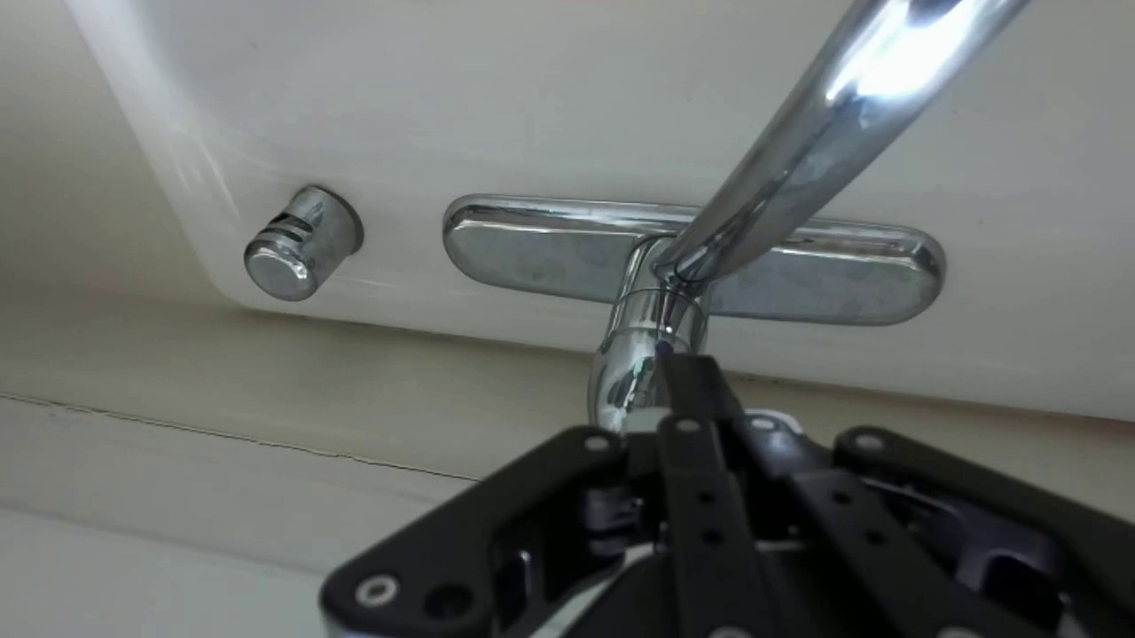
With the camera turning leftward, would whatever is at the centre of the current view leave the shot earlier or later than the chrome cap at pixel (302, 245)? Answer: Earlier.
To centre the chrome cap at pixel (302, 245) in the photo, should the camera be panned left or right? Answer: Left.
